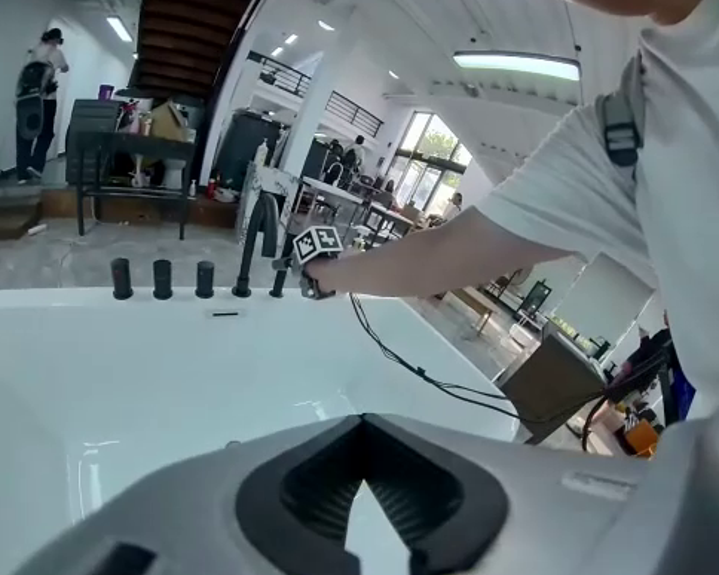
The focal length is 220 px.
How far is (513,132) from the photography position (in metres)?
2.892

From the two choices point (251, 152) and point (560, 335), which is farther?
point (251, 152)

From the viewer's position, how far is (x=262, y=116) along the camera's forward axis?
211.1 centimetres

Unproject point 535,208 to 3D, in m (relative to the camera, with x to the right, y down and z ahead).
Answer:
(0.224, -0.105, 0.242)

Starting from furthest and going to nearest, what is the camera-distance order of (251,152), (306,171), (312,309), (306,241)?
(306,171) → (251,152) → (312,309) → (306,241)

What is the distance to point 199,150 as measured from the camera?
222.1 centimetres

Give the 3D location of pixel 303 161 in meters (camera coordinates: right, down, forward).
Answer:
(-0.642, -1.498, 2.449)

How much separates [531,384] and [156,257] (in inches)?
110.53

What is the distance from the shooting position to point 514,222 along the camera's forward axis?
0.259 meters

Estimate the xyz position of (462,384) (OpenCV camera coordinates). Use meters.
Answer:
(0.385, 0.352, 0.744)

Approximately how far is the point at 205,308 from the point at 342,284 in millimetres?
354

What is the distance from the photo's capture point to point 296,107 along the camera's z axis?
648.8cm

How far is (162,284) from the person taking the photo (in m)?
0.412

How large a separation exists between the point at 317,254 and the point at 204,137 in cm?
306.8

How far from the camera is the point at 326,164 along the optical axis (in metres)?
3.108

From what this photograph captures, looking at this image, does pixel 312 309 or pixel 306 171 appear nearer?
pixel 312 309

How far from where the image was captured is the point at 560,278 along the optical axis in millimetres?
4095

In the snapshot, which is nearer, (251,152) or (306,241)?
(306,241)

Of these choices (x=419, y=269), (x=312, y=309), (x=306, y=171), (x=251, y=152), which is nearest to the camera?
(x=419, y=269)

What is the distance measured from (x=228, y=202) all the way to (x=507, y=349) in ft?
13.421

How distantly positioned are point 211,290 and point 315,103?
2.671 meters

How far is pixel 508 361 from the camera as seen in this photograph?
251.7 centimetres

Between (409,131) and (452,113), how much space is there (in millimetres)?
2562
